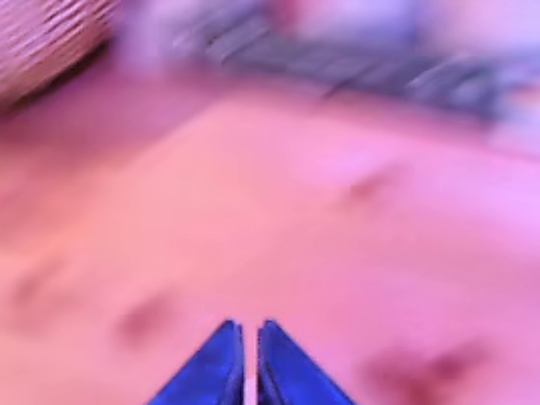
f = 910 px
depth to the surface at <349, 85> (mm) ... 556
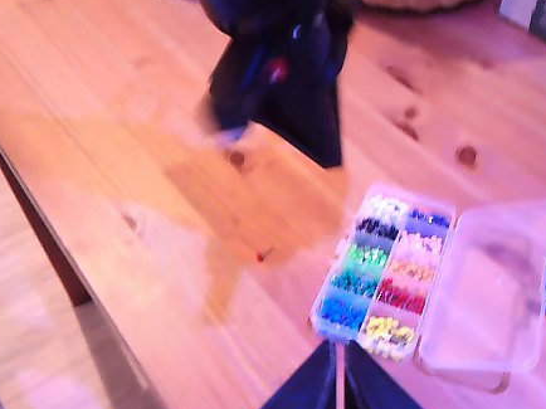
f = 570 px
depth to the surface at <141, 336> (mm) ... 347
